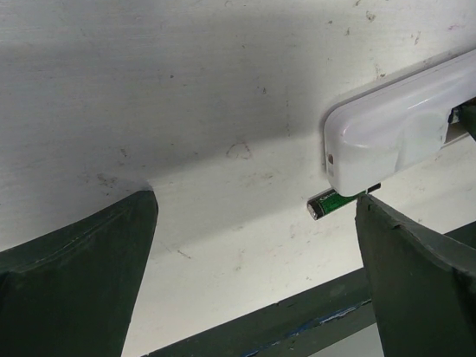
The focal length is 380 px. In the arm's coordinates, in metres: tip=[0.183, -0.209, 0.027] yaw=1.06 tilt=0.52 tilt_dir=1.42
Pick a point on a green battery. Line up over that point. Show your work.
Green battery: at (327, 201)
Going straight down, the gripper lands at: (234, 167)
Error right in the picture ≈ 0.049 m
Error up in the picture ≈ -0.040 m
Picture right, in the arm's axes = (cos(yaw), sin(yaw)) = (cos(1.06), sin(1.06)) = (0.489, 0.872)
Picture up, in the arm's axes = (-sin(yaw), cos(yaw)) = (-0.872, 0.489)
Move = error right × picture right + error up × picture up = 0.049 × (0.489, 0.872) + (-0.040) × (-0.872, 0.489) = (0.059, 0.023) m
Goal = tip + move = (0.183, -0.209) + (0.059, 0.023) = (0.242, -0.186) m
Distance to move = √(0.059² + 0.023²) = 0.063 m
Lined up to begin with (within 0.02 m)? 0.063 ≥ 0.02, so no
